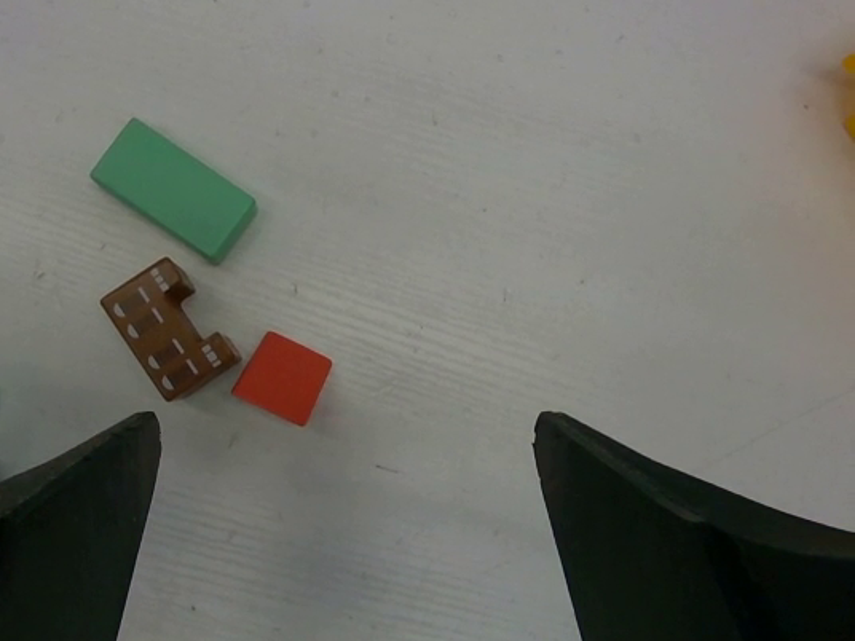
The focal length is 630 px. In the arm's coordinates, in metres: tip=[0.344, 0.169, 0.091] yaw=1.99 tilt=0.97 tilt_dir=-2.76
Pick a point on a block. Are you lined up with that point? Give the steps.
Block: at (144, 169)
Where the gripper would land if lowered straight down: (338, 406)
Offset right in the image ≈ -0.073 m
Offset up in the image ≈ 0.087 m
Image right, in the arm's axes = (cos(yaw), sin(yaw)) = (cos(1.99), sin(1.99)) = (-0.407, 0.913)
Image up, in the arm's axes = (-sin(yaw), cos(yaw)) = (-0.913, -0.407)
Move = offset right * image right + offset up * image up = -0.073 * (-0.407, 0.913) + 0.087 * (-0.913, -0.407) = (-0.050, -0.102) m
New position = tip + move = (0.344, 0.169) + (-0.050, -0.102) = (0.294, 0.067) m
Length of the move = sqrt((-0.050)^2 + (-0.102)^2) = 0.114 m
Lined up (within 0.02 m)? 0.114 >= 0.02, so no
